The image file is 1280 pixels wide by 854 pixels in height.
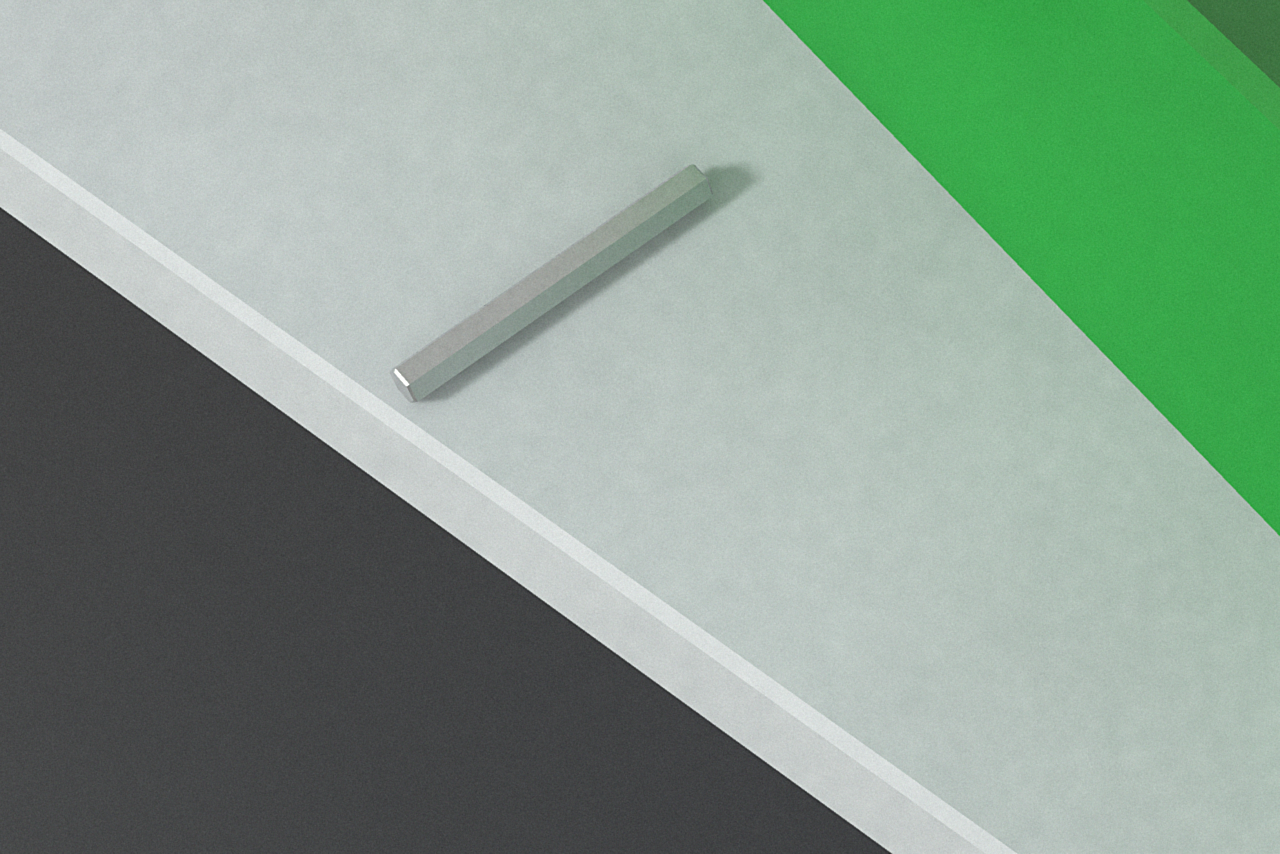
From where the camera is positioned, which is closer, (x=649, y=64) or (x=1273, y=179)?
(x=1273, y=179)

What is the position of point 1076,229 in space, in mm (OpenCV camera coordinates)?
(63, -29, 347)

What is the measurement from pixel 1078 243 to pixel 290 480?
33.05 inches

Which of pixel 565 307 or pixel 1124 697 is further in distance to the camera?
pixel 565 307

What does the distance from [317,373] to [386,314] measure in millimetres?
14

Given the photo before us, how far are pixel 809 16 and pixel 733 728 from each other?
11.3 centimetres

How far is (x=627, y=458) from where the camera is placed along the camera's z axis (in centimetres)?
35.4

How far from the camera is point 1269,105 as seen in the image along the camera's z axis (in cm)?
29.2

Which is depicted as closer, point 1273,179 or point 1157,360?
point 1273,179

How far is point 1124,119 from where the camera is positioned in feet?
1.05

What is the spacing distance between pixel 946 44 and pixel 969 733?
99 millimetres

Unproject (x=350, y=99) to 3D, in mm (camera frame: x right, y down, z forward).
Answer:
(-46, -52, 382)

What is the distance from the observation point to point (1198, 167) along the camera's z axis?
310mm

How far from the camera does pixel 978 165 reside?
0.36 m

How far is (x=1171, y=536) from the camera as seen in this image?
34.8 cm

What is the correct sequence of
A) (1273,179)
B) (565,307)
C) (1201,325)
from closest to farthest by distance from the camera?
(1273,179) → (1201,325) → (565,307)

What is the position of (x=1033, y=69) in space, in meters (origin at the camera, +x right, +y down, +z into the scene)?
(0.054, -0.049, 0.331)

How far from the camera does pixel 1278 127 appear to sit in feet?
0.95

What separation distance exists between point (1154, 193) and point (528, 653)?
31.97 inches

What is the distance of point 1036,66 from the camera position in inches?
13.00

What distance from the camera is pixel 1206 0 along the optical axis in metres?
0.39

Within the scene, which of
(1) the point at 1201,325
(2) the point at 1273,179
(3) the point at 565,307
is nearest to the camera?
(2) the point at 1273,179

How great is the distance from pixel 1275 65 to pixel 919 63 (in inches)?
2.53
